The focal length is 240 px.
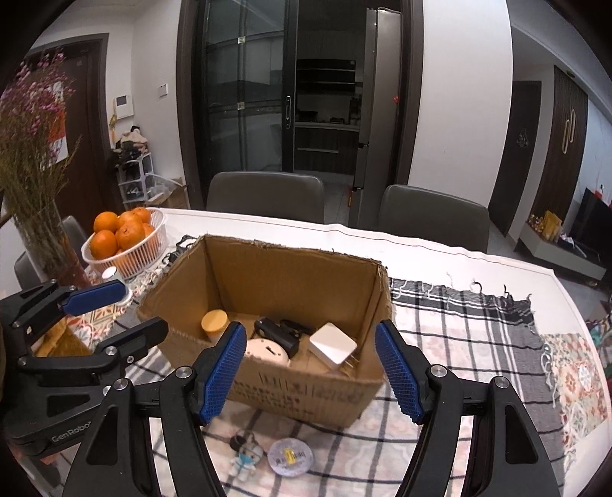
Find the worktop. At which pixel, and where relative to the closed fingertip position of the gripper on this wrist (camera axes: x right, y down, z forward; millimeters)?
(440, 245), offset (352, -86, 437)

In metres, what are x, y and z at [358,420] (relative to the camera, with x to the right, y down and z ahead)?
(0.061, 0.196, 0.243)

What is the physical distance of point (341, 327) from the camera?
0.331m

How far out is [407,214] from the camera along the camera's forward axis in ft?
2.041

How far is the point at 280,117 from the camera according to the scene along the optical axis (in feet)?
4.196

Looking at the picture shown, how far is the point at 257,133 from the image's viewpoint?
53.98 inches

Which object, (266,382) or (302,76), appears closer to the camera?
(266,382)

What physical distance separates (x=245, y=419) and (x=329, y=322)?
17.6 centimetres

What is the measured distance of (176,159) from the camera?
1.449 m

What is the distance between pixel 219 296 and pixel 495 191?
3.607 metres

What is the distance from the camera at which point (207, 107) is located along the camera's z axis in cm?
128.6

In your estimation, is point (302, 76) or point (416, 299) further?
point (302, 76)

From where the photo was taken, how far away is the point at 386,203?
0.632m

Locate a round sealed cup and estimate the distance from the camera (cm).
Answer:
[290, 455], 19.3 cm

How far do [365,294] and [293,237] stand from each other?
32.1 centimetres

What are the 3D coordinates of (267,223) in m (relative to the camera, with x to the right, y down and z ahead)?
(-0.115, -0.110, 0.629)

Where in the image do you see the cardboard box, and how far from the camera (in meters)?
[306,386], 0.161 meters

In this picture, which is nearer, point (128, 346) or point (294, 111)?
point (128, 346)

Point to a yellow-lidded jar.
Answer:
(215, 321)

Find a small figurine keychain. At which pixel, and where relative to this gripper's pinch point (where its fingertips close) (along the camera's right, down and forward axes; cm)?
(245, 455), offset (-7.0, 17.1, 5.6)

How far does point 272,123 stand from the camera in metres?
1.311

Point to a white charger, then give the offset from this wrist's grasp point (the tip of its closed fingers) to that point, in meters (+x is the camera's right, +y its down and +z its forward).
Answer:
(332, 346), offset (0.028, 0.071, 0.164)

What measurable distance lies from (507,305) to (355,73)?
132.40 inches
